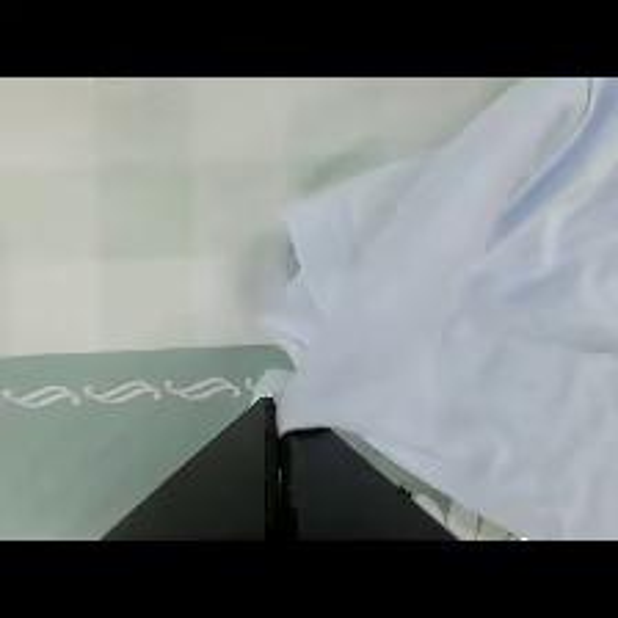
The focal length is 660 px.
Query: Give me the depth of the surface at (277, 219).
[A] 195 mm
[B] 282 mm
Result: B
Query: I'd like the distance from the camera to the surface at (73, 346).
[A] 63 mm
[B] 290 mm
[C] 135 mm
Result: B
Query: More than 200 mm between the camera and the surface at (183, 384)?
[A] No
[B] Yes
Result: B
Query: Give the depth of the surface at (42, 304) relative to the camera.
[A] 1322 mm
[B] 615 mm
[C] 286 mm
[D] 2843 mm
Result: C
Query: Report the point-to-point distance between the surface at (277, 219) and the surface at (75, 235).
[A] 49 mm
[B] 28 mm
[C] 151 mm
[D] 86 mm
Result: D
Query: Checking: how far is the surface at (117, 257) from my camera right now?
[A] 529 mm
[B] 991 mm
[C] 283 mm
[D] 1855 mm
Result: C
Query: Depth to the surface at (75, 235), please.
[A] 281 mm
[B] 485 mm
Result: A
